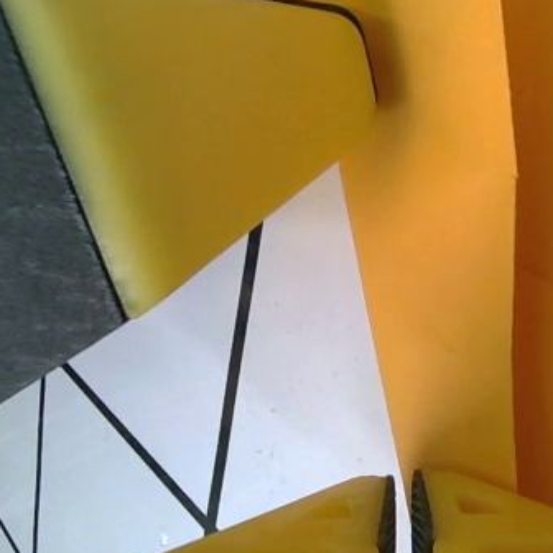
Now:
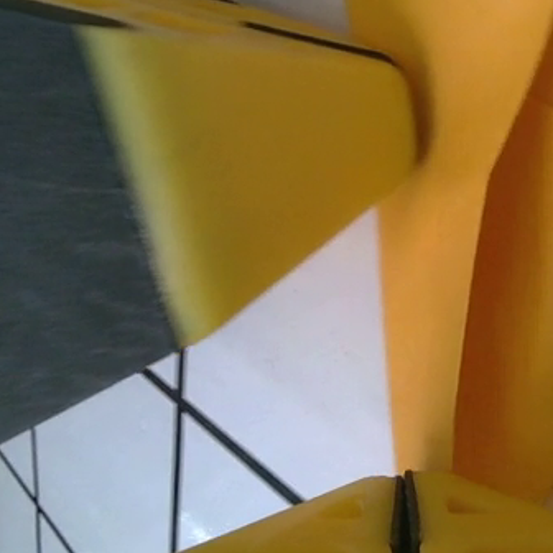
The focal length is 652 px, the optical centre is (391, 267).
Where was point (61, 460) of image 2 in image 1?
[66, 543]
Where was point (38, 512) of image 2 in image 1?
out of view
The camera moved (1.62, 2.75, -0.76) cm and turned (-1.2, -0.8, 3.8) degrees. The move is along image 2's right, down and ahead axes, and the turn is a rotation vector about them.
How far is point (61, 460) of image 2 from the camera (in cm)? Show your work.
Same point in image 1: (66, 543)
Lens distortion: small
Corrected for the turn = (66, 543) rotated by (1.2, 0.8, -3.8) degrees = (98, 546)
Disparity in y = 546 - 460 = 86 px
Pixels from centre = 546 - 267 = 279 px
Depth = (focal length * move down - pixels from centre * move ahead) / disparity = (652 * 2.75 - 279 * (-0.76)) / 86 = (1793 - (-212.04)) / 86 = 2005.04 / 86 = 23.3 cm
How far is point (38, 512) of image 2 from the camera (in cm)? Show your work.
Same point in image 1: out of view, so can't triangulate
Depth by eye ~ 25.8 cm
